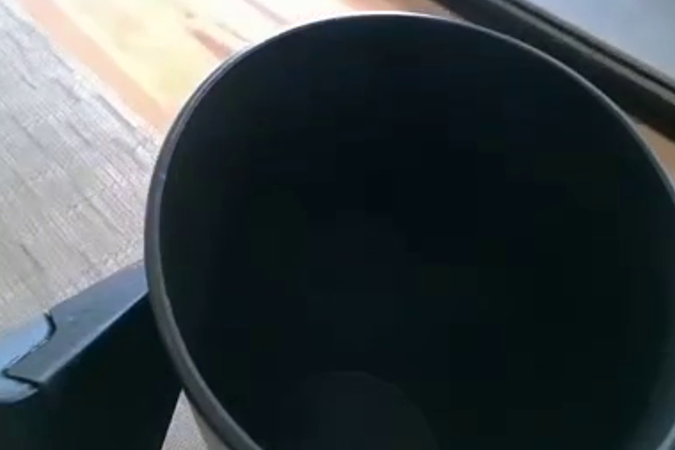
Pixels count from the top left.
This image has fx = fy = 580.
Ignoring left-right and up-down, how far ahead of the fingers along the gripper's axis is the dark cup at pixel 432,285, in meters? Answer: 0.019 meters along the approach axis.
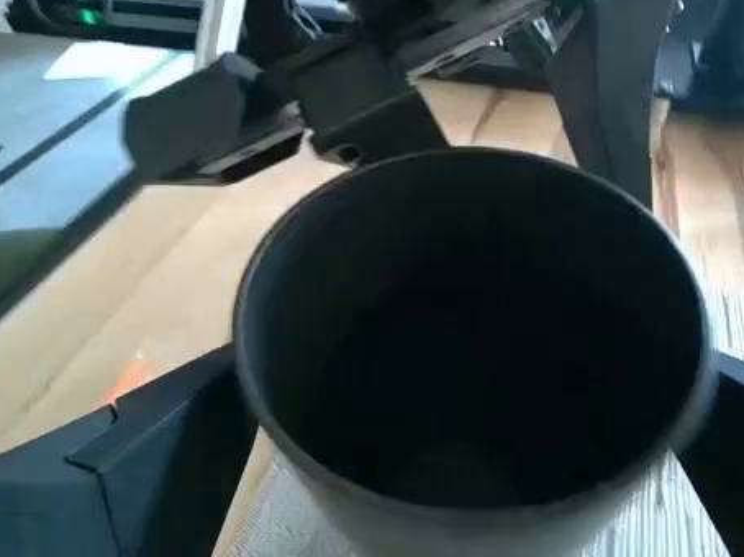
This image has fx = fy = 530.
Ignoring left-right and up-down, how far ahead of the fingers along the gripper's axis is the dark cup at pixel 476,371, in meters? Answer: 0.026 meters along the approach axis.
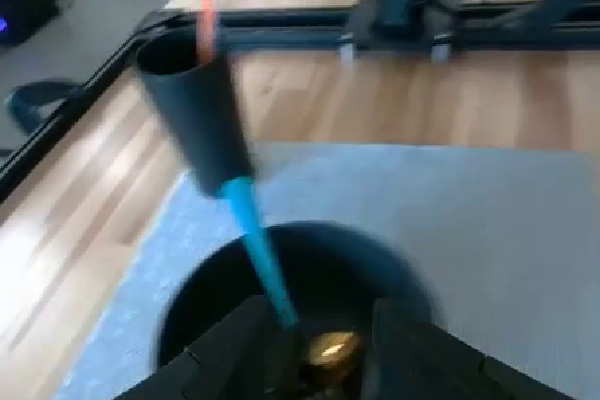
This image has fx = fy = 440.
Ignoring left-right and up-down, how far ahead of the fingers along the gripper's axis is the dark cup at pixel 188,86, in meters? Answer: 0.233 meters along the approach axis.
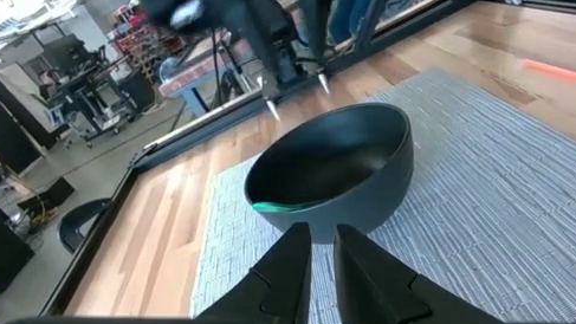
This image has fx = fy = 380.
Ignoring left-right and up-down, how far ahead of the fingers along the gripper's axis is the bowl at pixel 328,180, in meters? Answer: 0.263 meters along the approach axis.
